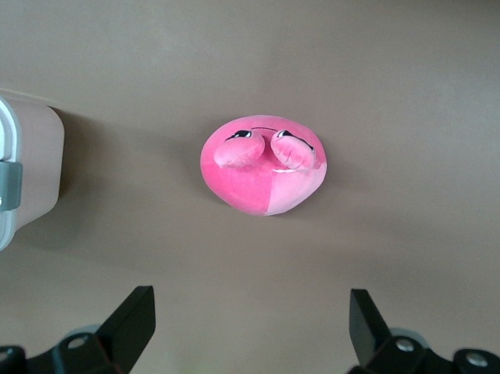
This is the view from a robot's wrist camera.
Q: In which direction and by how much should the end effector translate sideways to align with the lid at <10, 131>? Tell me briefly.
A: 329 mm to the left, approximately.
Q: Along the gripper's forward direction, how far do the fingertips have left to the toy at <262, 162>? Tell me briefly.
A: Still 249 mm.
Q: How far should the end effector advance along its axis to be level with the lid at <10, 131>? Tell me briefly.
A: 274 mm in the pointing direction.
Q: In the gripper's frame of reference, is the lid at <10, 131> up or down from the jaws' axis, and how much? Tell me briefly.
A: 86 mm up in the wrist view.
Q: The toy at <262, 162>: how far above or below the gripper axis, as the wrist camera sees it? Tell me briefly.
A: Jog 48 mm up.
